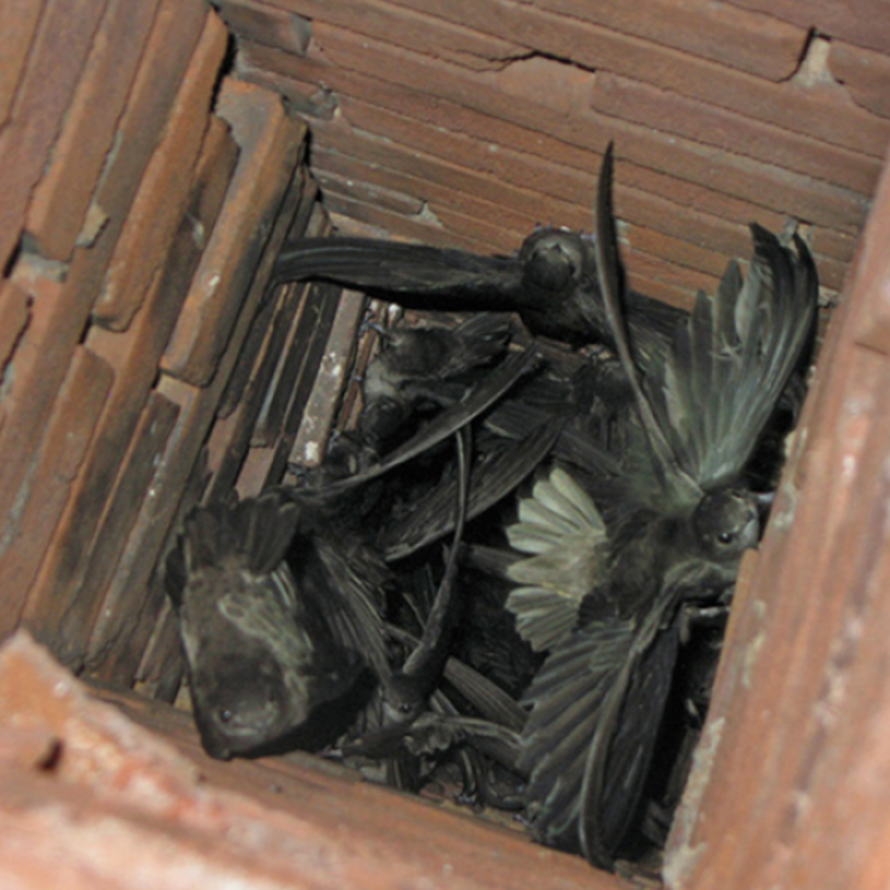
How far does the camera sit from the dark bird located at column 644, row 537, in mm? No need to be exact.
681 millimeters
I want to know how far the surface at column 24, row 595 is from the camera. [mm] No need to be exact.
661 millimeters
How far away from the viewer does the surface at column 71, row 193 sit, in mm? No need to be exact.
638 millimeters
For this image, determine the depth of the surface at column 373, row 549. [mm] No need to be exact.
762 millimeters
